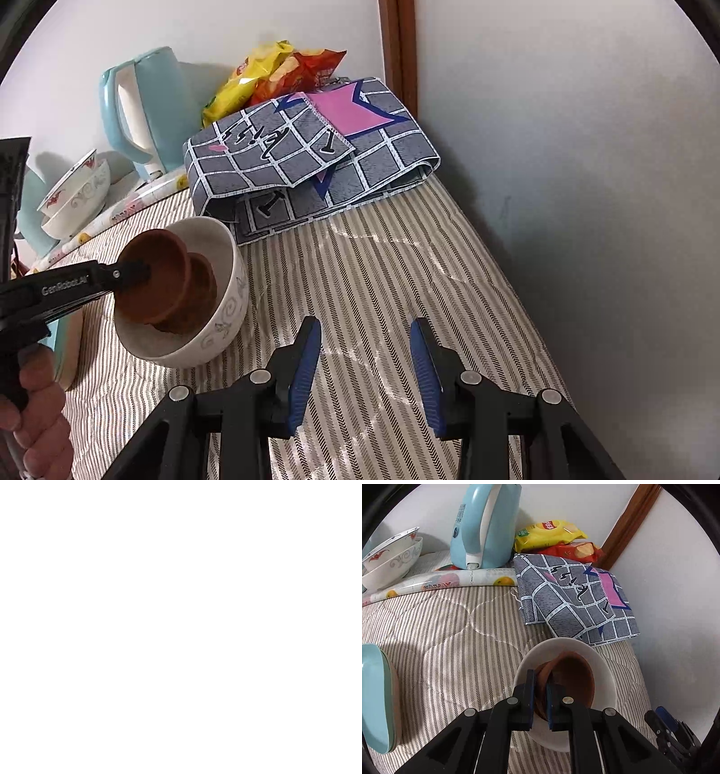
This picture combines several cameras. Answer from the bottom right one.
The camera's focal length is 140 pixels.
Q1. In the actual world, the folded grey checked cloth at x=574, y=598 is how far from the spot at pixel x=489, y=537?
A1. 19.3 cm

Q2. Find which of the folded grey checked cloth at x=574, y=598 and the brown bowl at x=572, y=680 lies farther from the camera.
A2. the folded grey checked cloth

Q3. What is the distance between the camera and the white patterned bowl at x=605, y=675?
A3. 15.4 cm

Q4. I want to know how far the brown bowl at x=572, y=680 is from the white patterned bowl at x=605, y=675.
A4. 5.4 cm

